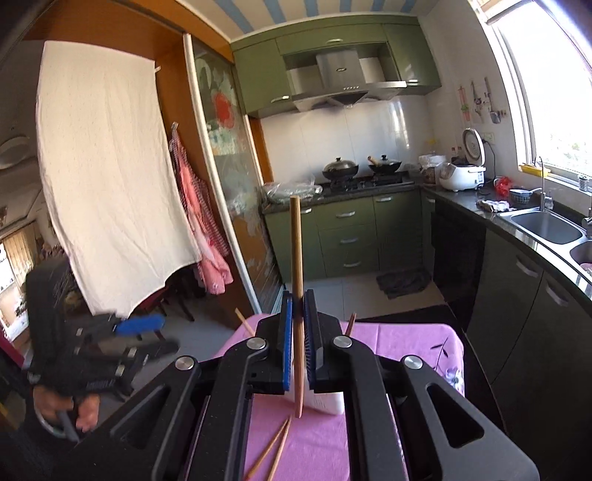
> Let me know the depth of the spot at 446,204.
3.7 ft
> Let me know the depth of the spot at 200,102.
3.4 ft
> Let me know the depth of the spot at 147,128.
3.4 ft
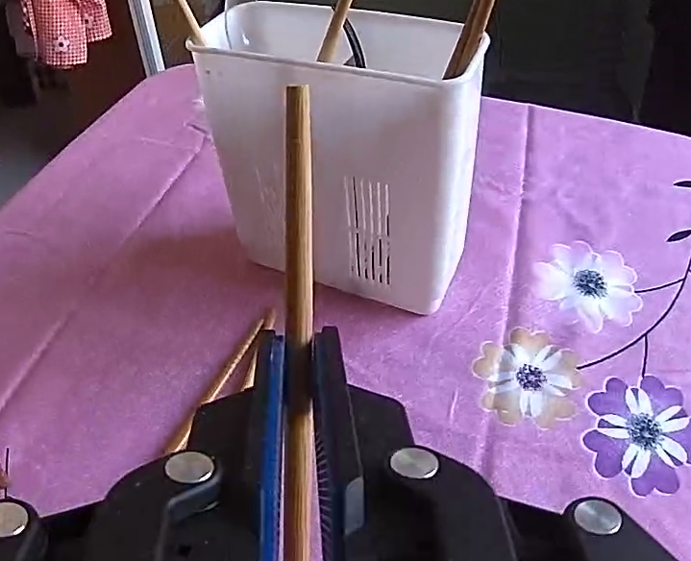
> Let me know the depth of the spot at 631,197.
1.4 ft
> Let me know the depth of the spot at 61,428.
1.0 ft
> Let me know the depth of the spot at 681,264.
1.2 ft
